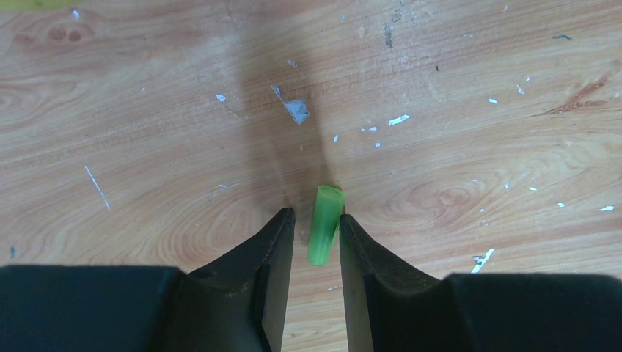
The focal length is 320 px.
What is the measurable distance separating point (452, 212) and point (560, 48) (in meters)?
0.079

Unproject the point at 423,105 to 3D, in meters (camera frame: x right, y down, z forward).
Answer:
(0.042, -0.029, 0.125)

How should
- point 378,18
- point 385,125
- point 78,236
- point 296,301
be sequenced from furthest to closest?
point 296,301 → point 78,236 → point 385,125 → point 378,18

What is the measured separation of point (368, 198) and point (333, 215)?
0.75 inches

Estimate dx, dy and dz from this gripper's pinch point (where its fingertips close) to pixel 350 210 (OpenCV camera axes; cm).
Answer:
(1.7, -0.3, 0.2)

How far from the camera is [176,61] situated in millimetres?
112

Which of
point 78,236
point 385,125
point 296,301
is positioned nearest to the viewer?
point 385,125

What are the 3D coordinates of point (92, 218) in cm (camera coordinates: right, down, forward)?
(-10.4, 1.8, 14.5)

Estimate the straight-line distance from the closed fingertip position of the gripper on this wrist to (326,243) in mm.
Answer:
13

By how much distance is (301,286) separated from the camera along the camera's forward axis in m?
0.177

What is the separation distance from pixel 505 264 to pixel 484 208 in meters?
0.047

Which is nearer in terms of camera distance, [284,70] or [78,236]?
[284,70]

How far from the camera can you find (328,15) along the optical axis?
0.106 meters

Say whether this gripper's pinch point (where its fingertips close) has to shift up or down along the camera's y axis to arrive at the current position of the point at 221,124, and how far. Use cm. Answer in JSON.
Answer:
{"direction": "up", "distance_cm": 4.0}

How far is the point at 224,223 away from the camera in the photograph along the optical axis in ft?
0.495

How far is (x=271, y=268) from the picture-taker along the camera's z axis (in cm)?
8.3

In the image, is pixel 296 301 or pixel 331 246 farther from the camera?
pixel 296 301

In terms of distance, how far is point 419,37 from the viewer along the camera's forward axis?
112 millimetres

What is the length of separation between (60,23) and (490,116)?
0.526ft

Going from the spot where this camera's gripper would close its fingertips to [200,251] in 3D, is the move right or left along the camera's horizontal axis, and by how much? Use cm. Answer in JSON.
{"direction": "left", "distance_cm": 5.8}

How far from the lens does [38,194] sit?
13.7 cm

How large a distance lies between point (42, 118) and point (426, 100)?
14.8 centimetres

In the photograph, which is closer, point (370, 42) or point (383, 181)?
point (370, 42)

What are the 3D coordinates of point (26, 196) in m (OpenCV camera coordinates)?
(-0.127, 0.007, 0.137)

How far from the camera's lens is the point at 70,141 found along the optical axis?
125mm

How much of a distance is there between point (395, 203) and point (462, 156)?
3.6cm

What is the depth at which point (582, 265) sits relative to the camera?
0.596 ft
